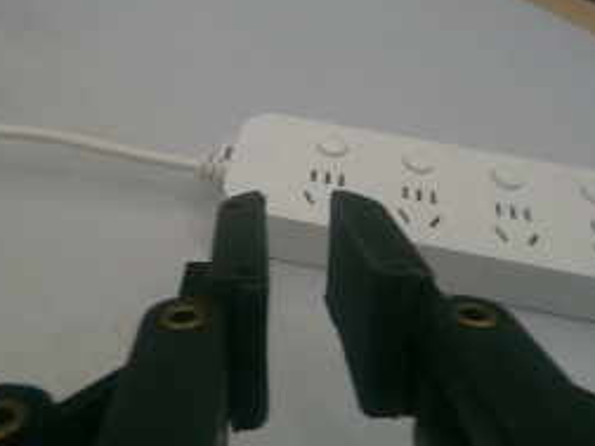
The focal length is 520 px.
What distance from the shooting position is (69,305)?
0.21m

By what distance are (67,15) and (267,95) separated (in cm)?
16.5

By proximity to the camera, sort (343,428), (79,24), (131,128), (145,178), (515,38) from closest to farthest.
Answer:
1. (343,428)
2. (145,178)
3. (131,128)
4. (79,24)
5. (515,38)

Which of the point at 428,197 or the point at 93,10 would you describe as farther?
the point at 93,10

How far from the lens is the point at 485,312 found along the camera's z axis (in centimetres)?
7.4

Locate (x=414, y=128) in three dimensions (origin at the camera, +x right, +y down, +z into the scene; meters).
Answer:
(0.069, -0.057, 0.314)

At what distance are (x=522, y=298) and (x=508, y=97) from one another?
16.4 cm

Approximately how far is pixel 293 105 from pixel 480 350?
0.26 meters

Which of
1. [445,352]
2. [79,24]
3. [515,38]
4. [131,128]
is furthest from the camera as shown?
[515,38]

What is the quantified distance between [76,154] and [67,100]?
48 mm

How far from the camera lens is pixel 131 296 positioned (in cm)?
21.8

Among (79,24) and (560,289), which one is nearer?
(560,289)

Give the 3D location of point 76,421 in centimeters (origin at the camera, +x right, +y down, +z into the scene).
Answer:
(-2.8, 2.5, 6.3)

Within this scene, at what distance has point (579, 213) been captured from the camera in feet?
0.80

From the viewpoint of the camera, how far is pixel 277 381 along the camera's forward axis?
206 mm

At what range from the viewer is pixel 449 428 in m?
0.07

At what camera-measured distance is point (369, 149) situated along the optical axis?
9.84 inches

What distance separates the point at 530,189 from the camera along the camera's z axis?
0.814ft

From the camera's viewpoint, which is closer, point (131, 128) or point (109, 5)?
point (131, 128)

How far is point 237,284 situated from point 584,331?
0.22 meters

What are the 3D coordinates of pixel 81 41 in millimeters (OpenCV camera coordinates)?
(-146, -123, 328)

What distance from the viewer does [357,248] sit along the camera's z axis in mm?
82
